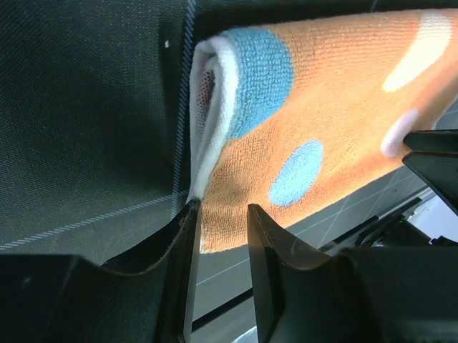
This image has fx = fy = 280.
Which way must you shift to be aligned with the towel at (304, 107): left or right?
right

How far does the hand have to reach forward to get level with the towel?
2.2 cm

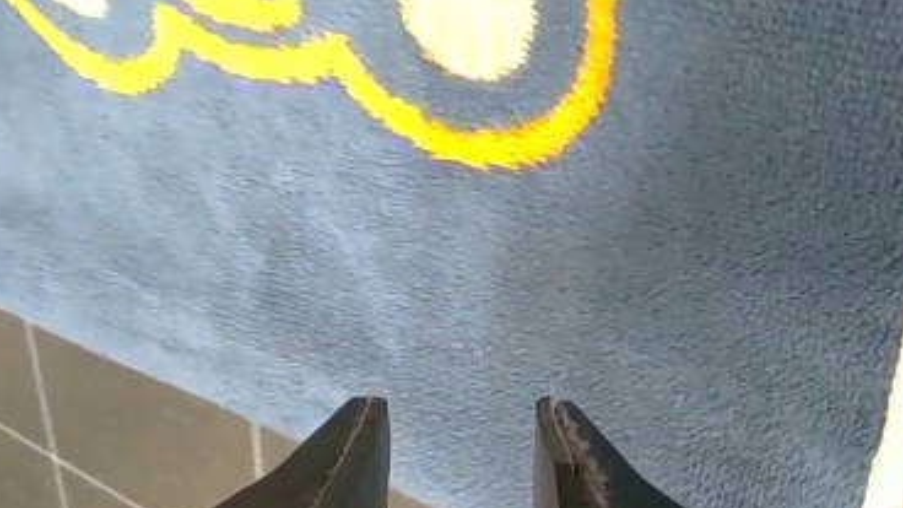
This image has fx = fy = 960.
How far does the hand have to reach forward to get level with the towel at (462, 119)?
4.6 cm

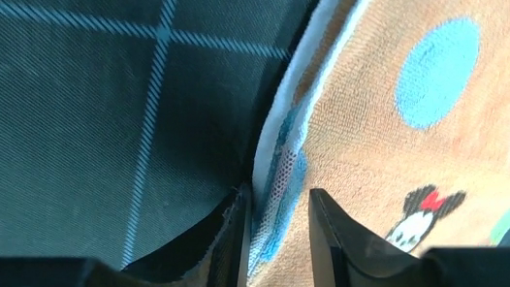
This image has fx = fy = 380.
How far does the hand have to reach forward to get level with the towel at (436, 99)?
3.8 cm

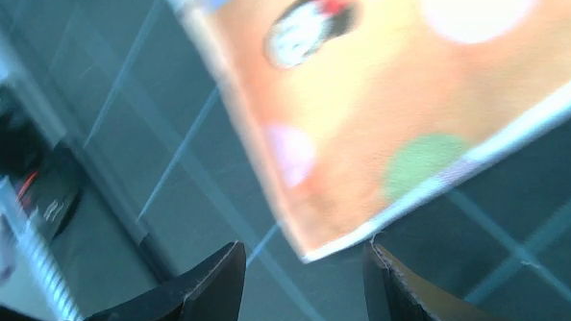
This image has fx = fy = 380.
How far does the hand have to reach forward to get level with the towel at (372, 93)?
10.1 cm

